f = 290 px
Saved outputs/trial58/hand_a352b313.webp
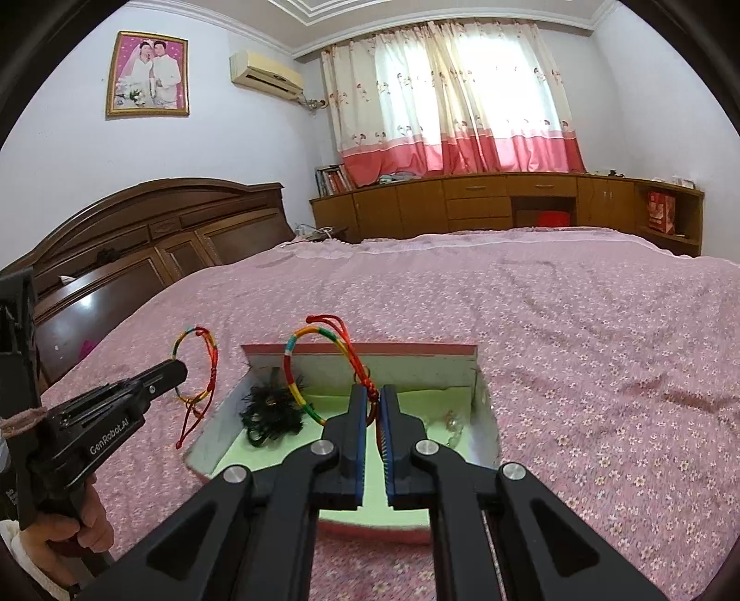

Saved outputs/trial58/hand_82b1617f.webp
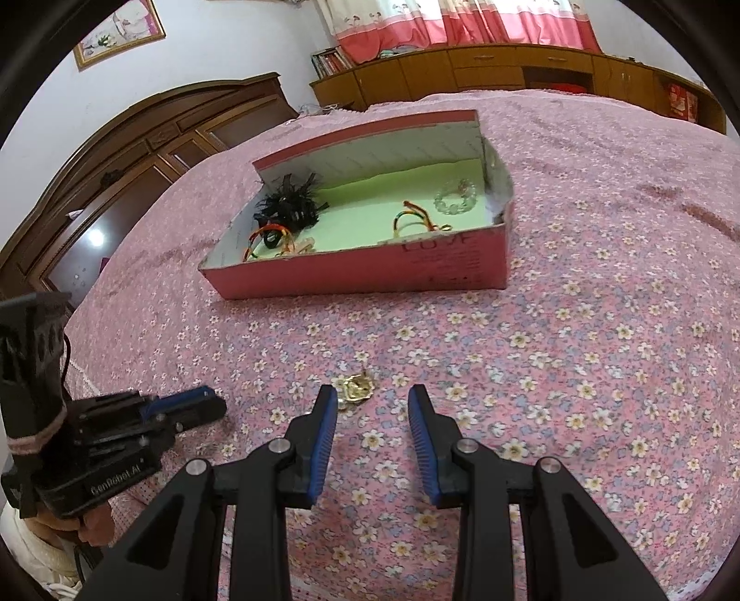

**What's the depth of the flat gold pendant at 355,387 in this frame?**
Estimated at 6.4 in.

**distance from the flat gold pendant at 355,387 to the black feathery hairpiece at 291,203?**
9.0 in or so.

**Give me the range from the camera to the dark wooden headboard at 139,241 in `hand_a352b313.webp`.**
Looks like 35.4 in.

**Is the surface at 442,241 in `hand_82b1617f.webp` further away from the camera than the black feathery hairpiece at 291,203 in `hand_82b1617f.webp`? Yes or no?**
No

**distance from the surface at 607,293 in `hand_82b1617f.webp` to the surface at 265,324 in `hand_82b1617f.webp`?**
Around 10.2 in.

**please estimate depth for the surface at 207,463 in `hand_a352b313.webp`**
The surface at 207,463 in `hand_a352b313.webp` sits about 9.6 in away.

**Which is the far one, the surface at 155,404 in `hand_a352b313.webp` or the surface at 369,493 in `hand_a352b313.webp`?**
The surface at 155,404 in `hand_a352b313.webp`, by depth.

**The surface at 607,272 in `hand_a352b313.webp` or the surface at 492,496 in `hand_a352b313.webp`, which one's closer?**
It looks like the surface at 492,496 in `hand_a352b313.webp` is nearer.

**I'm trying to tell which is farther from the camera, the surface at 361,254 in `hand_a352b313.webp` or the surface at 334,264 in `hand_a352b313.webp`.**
It's the surface at 361,254 in `hand_a352b313.webp`.

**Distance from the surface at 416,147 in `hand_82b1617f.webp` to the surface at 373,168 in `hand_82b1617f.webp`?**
About 2.2 in.

